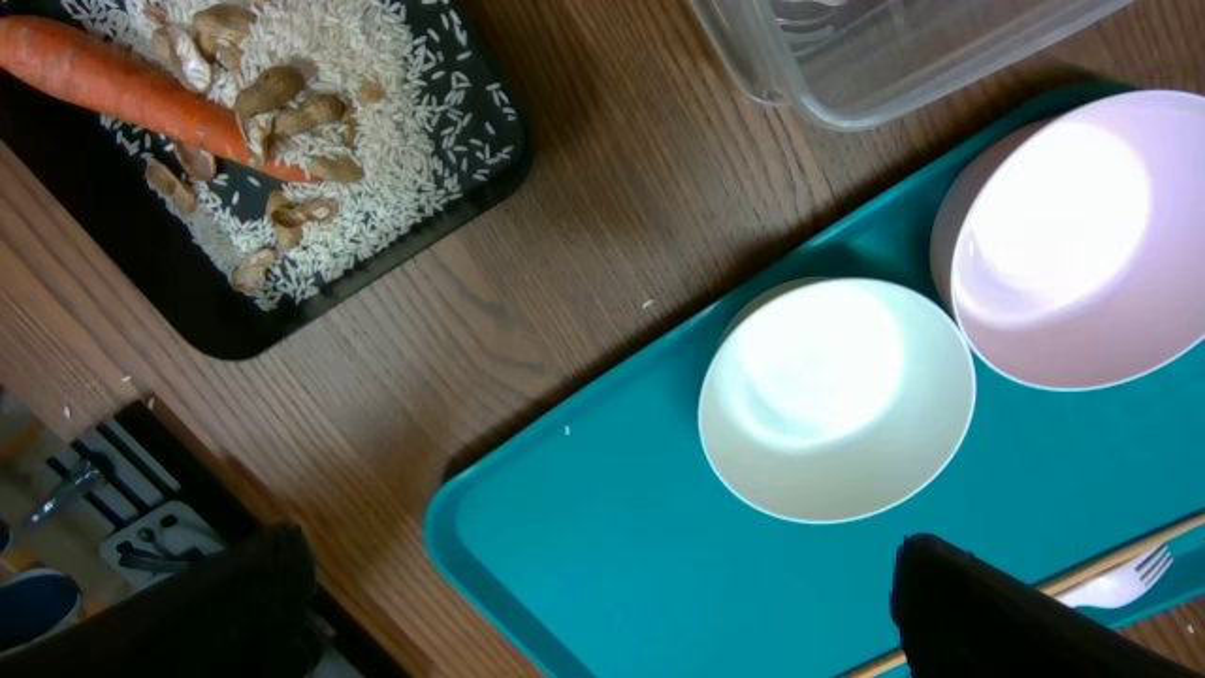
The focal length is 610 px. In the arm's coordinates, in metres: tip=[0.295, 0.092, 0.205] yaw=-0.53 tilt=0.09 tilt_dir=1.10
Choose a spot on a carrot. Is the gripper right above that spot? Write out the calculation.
Carrot: pixel (64, 63)
Where the gripper would land: (607, 251)
Offset right in the image ~ -0.219 m
Offset up in the image ~ 0.081 m
Image right, in the arm's axes = (cos(yaw), sin(yaw)) = (cos(-0.53), sin(-0.53)) = (0.863, -0.506)
Image up, in the arm's axes = (-sin(yaw), cos(yaw)) = (0.506, 0.863)
Move = offset right * image right + offset up * image up = -0.219 * (0.863, -0.506) + 0.081 * (0.506, 0.863) = (-0.148, 0.181) m
New position = tip + move = (0.295, 0.092) + (-0.148, 0.181) = (0.147, 0.273) m
Distance to move = sqrt((-0.148)**2 + 0.181**2) = 0.234 m
Lined up (within 0.02 m)? 0.234 >= 0.02, so no
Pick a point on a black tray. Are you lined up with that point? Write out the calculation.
Black tray: pixel (51, 132)
Where the gripper would land: (607, 251)
Offset right in the image ~ -0.251 m
Offset up in the image ~ 0.054 m
Image right, in the arm's axes = (cos(yaw), sin(yaw)) = (cos(-0.53), sin(-0.53)) = (0.863, -0.506)
Image up, in the arm's axes = (-sin(yaw), cos(yaw)) = (0.506, 0.863)
Move = offset right * image right + offset up * image up = -0.251 * (0.863, -0.506) + 0.054 * (0.506, 0.863) = (-0.189, 0.174) m
New position = tip + move = (0.295, 0.092) + (-0.189, 0.174) = (0.106, 0.266) m
Distance to move = sqrt((-0.189)**2 + 0.174**2) = 0.257 m
Lined up (within 0.02 m)? 0.257 >= 0.02, so no
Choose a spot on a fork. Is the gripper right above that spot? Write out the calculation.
Fork: pixel (1115, 586)
Where the gripper would land: (607, 251)
Offset right in the image ~ 0.295 m
Offset up in the image ~ -0.190 m
Image right, in the arm's axes = (cos(yaw), sin(yaw)) = (cos(-0.53), sin(-0.53)) = (0.863, -0.506)
Image up, in the arm's axes = (-sin(yaw), cos(yaw)) = (0.506, 0.863)
Move = offset right * image right + offset up * image up = 0.295 * (0.863, -0.506) + (-0.190) * (0.506, 0.863) = (0.158, -0.313) m
New position = tip + move = (0.295, 0.092) + (0.158, -0.313) = (0.453, -0.221) m
Distance to move = sqrt(0.158**2 + (-0.313)**2) = 0.351 m
Lined up (within 0.02 m)? 0.351 >= 0.02, so no
